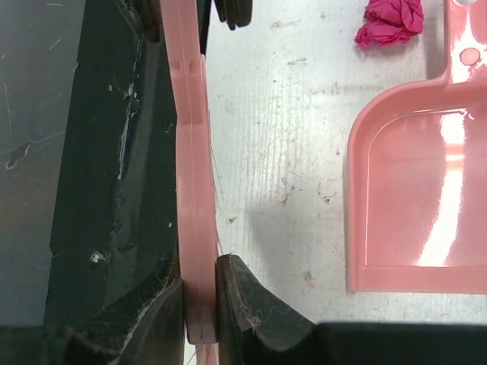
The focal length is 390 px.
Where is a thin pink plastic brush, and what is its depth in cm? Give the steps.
Position in the image: (194, 173)
Edge pixels: (176, 190), (213, 187)
Span in the image = sqrt((213 - 176)^2 + (190 - 187)^2) = 37 px
Real span: about 1.1 cm
Depth = focal length * real span / span in the image = 390 * 1.1 / 37 = 11.6 cm
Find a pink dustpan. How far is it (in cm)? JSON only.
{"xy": [471, 218], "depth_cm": 23.7}
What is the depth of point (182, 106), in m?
0.115
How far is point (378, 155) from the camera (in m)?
0.264
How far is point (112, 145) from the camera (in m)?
0.351
